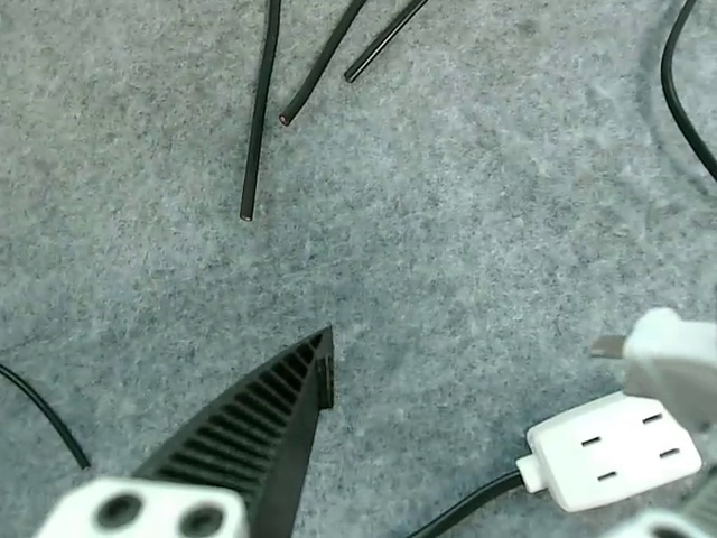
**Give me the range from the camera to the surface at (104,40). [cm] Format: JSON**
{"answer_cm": 25}

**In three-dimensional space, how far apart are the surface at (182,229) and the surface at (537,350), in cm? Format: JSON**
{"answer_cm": 16}

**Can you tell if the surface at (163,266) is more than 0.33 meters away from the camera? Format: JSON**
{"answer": false}

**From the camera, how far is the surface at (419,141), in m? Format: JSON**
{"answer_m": 0.22}

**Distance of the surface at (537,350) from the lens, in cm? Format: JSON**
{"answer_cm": 20}

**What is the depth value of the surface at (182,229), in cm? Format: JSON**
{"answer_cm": 23}

